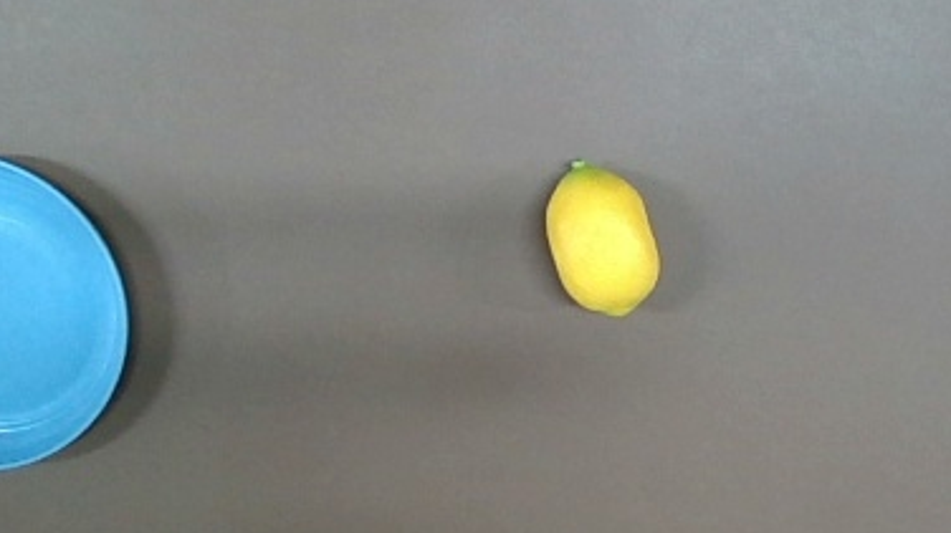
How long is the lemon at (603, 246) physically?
9.1 cm.
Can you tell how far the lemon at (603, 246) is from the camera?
Estimated at 55.0 cm.
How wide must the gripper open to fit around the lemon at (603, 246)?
5.8 cm
